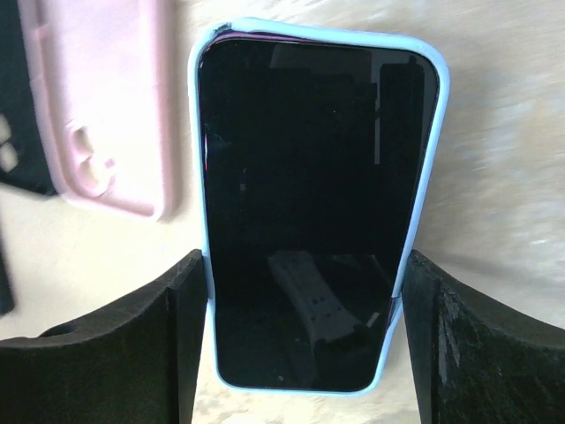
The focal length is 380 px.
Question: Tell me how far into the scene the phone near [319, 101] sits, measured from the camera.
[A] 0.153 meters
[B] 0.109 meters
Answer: B

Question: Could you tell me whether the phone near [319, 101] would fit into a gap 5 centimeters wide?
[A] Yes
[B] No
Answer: B

